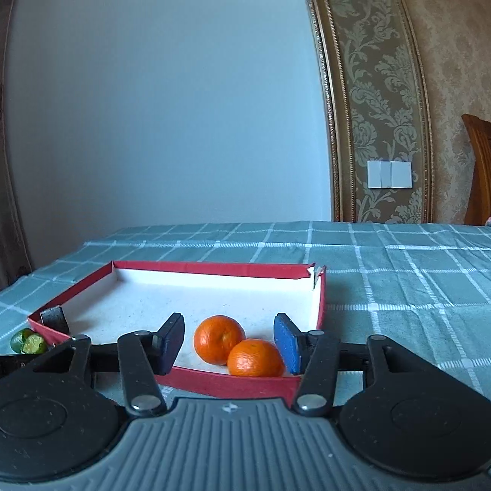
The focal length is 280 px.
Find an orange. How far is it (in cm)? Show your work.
Location: (218, 334)
Opposite edges: (201, 359), (232, 318)
Size in pixels = √((232 − 201)² + (359 − 318)²) = 51 px
Real size ≈ 4.6 cm
Depth = focal length × real size / size in pixels = 280 × 4.6 / 51 = 25.3 cm
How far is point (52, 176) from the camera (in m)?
0.922
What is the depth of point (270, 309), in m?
0.319
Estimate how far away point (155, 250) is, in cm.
58.6
